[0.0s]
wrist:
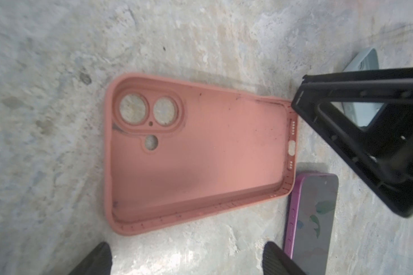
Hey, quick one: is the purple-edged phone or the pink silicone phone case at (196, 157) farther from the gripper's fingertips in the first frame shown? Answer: purple-edged phone
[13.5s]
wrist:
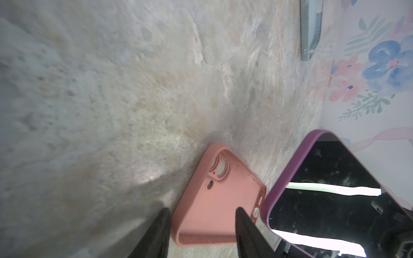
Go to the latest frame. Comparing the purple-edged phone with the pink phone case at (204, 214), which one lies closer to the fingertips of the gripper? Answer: pink phone case
